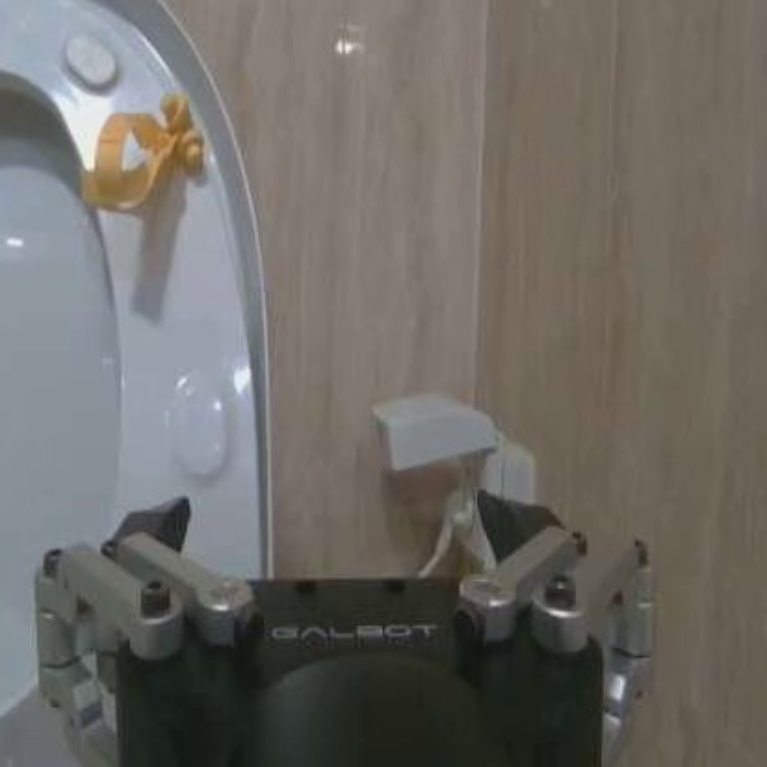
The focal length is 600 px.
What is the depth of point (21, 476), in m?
0.392
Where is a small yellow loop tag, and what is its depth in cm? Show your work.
Position in the image: (169, 143)
Opposite edges: (82, 177), (198, 131)
Size in pixels = sqrt((198 - 82)**2 + (177 - 131)**2) = 125 px
True size ~ 7.3 cm
Depth = focal length * true size / size in pixels = 600 * 7.3 / 125 = 35.0 cm
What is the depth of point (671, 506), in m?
0.466
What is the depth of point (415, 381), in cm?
69.3
